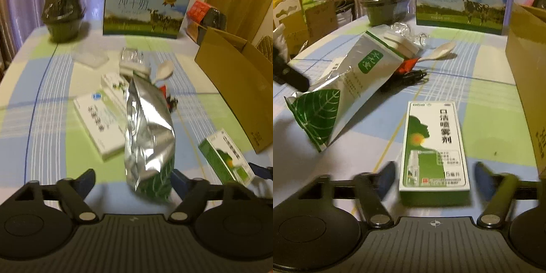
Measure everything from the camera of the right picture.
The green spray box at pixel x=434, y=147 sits 6.5 inches from the camera.
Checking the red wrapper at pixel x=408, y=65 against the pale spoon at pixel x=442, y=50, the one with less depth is the red wrapper.
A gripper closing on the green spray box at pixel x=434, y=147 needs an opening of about 2.1 inches.
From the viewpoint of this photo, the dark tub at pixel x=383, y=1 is 18.3 inches away.
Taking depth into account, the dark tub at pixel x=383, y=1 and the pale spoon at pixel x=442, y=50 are 11.3 inches apart.
